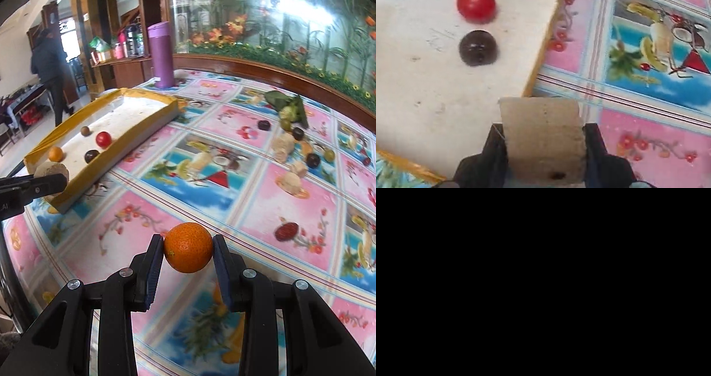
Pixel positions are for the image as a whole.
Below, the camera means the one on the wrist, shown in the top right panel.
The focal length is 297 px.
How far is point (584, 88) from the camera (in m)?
0.22
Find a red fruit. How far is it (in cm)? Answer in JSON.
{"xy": [476, 4], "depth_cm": 22.5}
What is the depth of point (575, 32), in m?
0.26
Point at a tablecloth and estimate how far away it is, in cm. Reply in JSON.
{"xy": [668, 148], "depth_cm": 20.1}
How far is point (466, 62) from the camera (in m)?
0.21
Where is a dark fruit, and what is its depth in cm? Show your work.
Position in the image: (477, 47)
Endpoints: (458, 51), (497, 45)
Span in pixels = sqrt((497 - 458)^2 + (51 - 45)^2) = 39 px
Real span: about 2.8 cm
Depth = focal length * real span / span in pixels = 297 * 2.8 / 39 = 21.3 cm
